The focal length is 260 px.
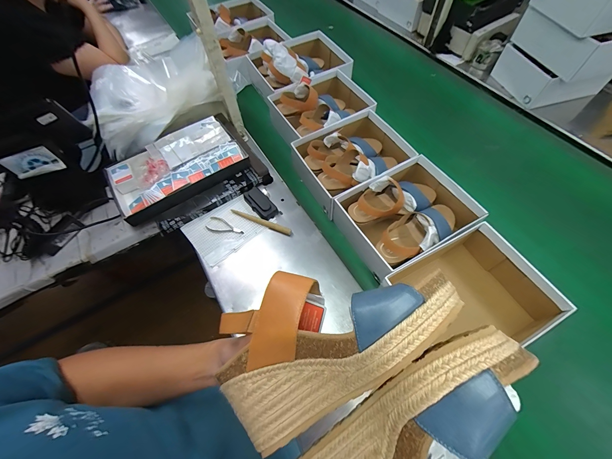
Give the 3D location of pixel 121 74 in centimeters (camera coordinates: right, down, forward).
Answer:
(-59.9, -50.2, 85.7)

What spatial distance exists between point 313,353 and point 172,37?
5.218ft

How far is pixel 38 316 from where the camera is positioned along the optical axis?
123.5 cm

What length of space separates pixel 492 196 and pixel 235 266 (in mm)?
855

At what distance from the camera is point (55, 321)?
1.26m

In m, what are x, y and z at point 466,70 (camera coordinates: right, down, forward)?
(0.623, -0.616, 1.024)

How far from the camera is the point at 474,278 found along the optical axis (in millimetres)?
636

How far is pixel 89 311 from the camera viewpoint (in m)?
1.32

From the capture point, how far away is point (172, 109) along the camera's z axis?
2.403 ft

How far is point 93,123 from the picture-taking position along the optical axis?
682 mm

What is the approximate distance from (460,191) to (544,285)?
25.3 cm

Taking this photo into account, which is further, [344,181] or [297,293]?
[344,181]

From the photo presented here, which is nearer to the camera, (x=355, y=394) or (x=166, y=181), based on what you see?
(x=355, y=394)

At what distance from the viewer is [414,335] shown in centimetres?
19.3

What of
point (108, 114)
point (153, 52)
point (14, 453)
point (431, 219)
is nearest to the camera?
point (14, 453)

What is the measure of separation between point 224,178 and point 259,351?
58.5 centimetres

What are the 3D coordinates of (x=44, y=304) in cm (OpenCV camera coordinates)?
(-122.2, 35.1, 123.3)

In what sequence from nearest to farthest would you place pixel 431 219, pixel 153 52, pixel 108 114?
pixel 431 219, pixel 108 114, pixel 153 52

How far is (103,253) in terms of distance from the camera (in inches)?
28.33

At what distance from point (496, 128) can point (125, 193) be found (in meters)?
1.17

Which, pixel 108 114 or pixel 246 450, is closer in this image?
pixel 246 450

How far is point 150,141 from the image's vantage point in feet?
2.44

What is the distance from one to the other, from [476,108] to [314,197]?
2.303 feet
